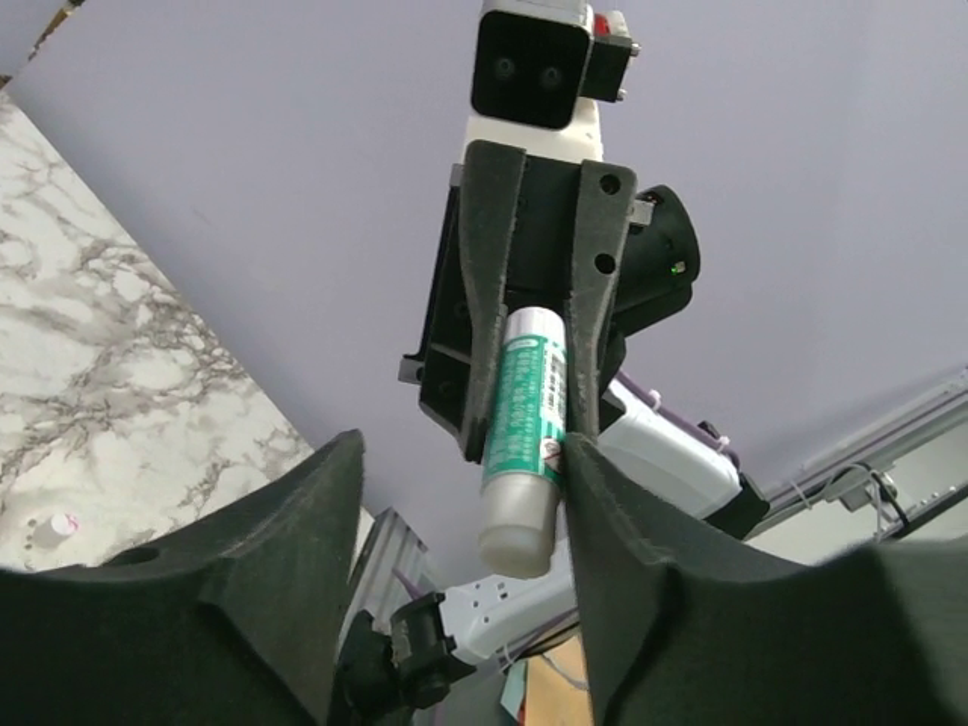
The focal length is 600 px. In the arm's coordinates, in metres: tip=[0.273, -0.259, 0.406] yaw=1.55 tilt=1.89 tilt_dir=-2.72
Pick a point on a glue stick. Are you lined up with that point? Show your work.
Glue stick: at (522, 457)
Going straight down, the gripper lands at: (462, 445)
Gap right in the picture ≈ 0.006 m
Gap up in the picture ≈ -0.013 m
Picture right, in the arm's axes = (cos(yaw), sin(yaw)) = (cos(1.55), sin(1.55)) = (0.021, 1.000)
Picture up, in the arm's axes = (-sin(yaw), cos(yaw)) = (-1.000, 0.021)
Move = gap right × picture right + gap up × picture up = 0.006 × (0.021, 1.000) + (-0.013) × (-1.000, 0.021) = (0.013, 0.006) m
New position = tip + move = (0.273, -0.259) + (0.013, 0.006) = (0.286, -0.253) m
Length of the move = √(0.013² + 0.006²) = 0.014 m
Lined up (within 0.02 m)? 0.014 < 0.02, so yes
